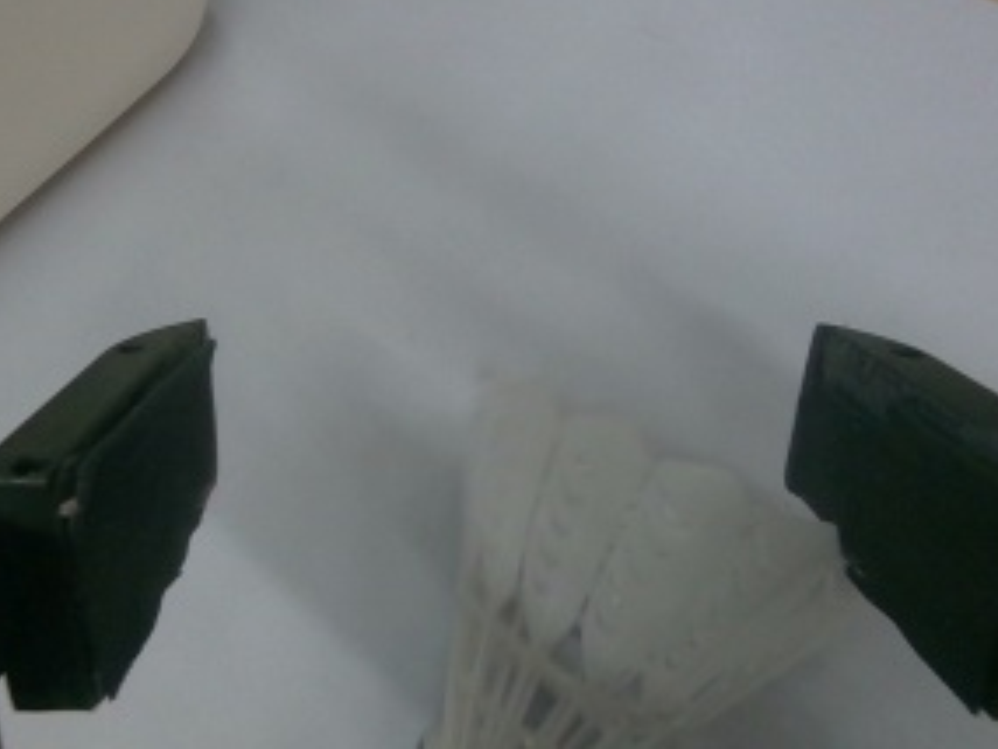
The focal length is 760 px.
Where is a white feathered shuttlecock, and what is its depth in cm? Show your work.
Position in the image: (653, 593)
Opposite edges: (464, 564), (838, 616)
Size in pixels = sqrt((838 - 464)**2 + (616 - 564)**2) = 378 px
Actual size ~ 6.0 cm
Depth = focal length * actual size / size in pixels = 760 * 6.0 / 378 = 12.1 cm
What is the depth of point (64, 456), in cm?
6.4
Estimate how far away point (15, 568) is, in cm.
6.4
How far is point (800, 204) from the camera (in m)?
0.165
